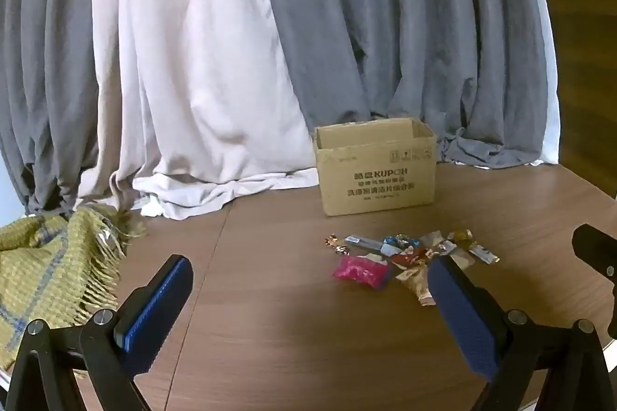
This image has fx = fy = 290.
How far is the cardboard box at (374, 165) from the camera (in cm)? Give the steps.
Real size: about 22.5 cm
Endpoints: (318, 172), (435, 158)
Apparent size = sqrt((435 - 318)^2 + (172 - 158)^2) = 118 px
Distance from the camera = focal length * real size / apparent size = 290 * 22.5 / 118 = 55.3 cm
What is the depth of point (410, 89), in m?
0.58
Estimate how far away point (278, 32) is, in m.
0.60
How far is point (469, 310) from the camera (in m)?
0.07
